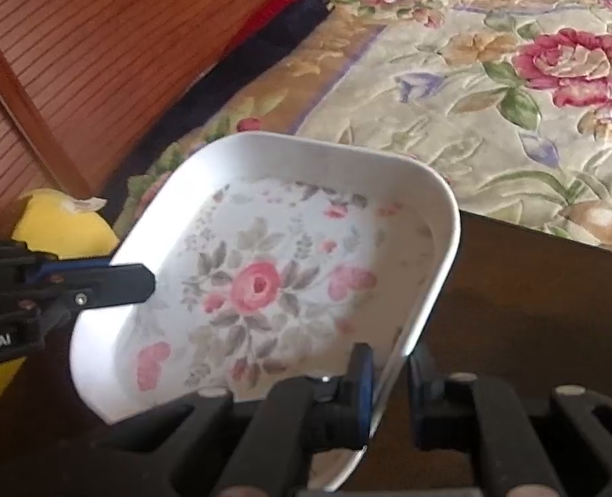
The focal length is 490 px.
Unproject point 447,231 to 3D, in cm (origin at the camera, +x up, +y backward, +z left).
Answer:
(0.5, -15.3, -4.5)

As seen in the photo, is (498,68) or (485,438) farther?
(498,68)

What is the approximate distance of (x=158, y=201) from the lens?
204 millimetres

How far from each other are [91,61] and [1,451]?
0.73 m

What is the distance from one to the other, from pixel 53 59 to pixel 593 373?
0.90 metres

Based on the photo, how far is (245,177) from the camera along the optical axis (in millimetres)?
212

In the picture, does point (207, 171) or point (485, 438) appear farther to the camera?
point (207, 171)

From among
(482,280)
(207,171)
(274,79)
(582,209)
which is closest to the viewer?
(207,171)

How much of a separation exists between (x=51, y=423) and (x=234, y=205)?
0.757ft

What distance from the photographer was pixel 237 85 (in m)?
0.92

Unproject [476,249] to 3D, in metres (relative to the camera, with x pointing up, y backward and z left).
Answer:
(-0.001, -0.272, -0.098)

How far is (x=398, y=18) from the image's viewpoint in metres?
1.03

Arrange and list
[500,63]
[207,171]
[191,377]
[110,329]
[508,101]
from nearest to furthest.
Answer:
[191,377]
[110,329]
[207,171]
[508,101]
[500,63]

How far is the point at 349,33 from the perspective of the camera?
1.02 metres

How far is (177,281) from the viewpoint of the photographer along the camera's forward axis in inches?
7.72

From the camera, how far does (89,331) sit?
7.35 inches

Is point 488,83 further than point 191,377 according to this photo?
Yes

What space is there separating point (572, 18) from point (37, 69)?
3.543ft

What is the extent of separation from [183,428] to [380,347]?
0.277 feet

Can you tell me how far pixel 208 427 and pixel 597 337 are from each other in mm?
208

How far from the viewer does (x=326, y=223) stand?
18.2cm

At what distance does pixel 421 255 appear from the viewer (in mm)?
161

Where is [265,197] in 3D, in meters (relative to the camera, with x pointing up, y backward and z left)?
(0.021, -0.200, 0.017)
